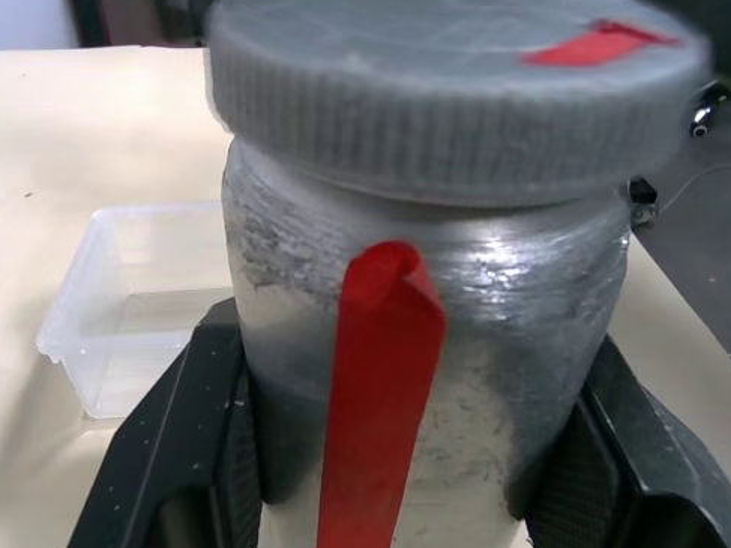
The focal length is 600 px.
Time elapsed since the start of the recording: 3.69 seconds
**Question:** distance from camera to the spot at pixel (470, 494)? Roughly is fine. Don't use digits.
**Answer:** seven centimetres

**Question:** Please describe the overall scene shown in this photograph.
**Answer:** A silvery jar with a ribbed grey lid and strips of red tape is positioned between the black fingers of a gripper. Behind it, a clear plastic container rests on a pale, cream-coloured surface. Darker areas and some indistinct objects are visible in the background.

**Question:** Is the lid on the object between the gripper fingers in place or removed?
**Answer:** The lid is in place

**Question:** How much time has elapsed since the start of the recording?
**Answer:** 3.69 seconds

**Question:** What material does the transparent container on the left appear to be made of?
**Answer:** Clear plastic

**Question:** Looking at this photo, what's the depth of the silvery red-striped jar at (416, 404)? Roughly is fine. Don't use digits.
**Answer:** six centimetres

